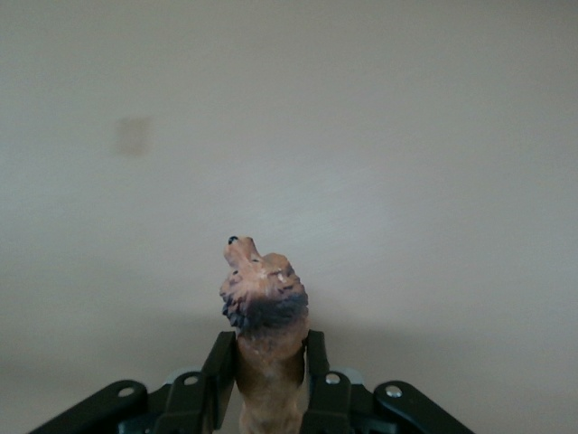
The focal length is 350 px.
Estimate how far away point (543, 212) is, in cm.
23.2
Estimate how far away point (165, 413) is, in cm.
9.4
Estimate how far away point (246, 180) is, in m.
0.242
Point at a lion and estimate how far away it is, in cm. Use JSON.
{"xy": [264, 294], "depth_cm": 12.0}
